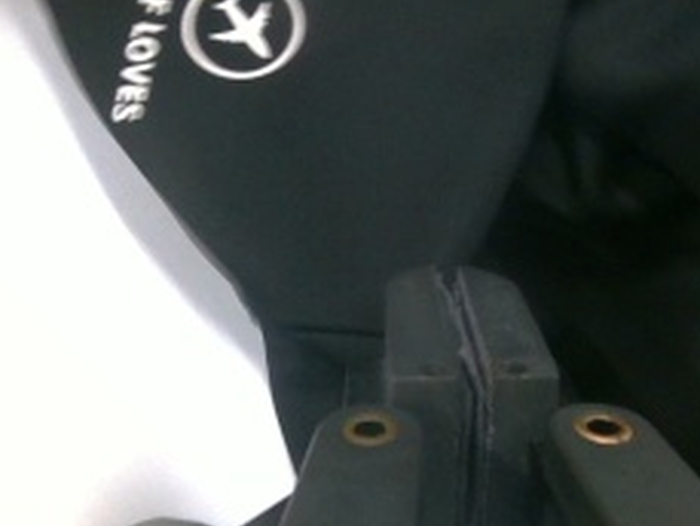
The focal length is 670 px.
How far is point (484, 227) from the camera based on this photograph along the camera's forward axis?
131mm

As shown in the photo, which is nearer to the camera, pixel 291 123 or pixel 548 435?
pixel 548 435

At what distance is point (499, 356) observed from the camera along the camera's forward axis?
78 mm

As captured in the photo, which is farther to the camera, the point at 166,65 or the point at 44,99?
the point at 44,99

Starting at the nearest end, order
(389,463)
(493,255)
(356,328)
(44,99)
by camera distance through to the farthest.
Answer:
(389,463) → (356,328) → (493,255) → (44,99)

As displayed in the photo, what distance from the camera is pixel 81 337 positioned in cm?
15.1

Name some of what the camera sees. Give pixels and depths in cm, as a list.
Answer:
- circled aeroplane logo (243, 22): 15.5 cm

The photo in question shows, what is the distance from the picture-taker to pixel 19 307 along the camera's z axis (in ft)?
0.518

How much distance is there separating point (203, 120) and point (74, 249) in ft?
0.158

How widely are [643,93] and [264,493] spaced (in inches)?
4.74

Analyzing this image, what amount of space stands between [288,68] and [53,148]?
0.248ft

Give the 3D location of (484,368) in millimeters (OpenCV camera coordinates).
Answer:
(16, 13, 79)

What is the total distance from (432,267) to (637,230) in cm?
6.3

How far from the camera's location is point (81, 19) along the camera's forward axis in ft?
0.528

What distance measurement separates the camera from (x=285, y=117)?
0.472 ft

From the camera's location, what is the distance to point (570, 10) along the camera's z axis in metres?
0.162

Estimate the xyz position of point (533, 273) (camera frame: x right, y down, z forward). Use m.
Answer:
(0.042, 0.002, 0.149)

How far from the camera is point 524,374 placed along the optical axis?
7.5 centimetres
